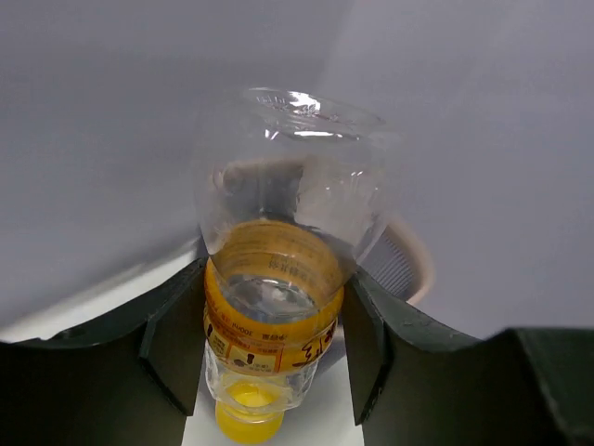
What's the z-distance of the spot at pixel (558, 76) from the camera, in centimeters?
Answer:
50.2cm, roughly.
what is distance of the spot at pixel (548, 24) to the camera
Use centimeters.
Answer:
The camera is 49.3cm from the spot at pixel (548, 24).
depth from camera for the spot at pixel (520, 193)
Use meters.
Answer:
Approximately 0.587m.
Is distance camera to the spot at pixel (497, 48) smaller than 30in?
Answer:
yes
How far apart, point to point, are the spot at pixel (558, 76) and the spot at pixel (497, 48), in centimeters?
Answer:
Roughly 9.2cm.
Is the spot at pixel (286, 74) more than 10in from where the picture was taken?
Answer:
yes
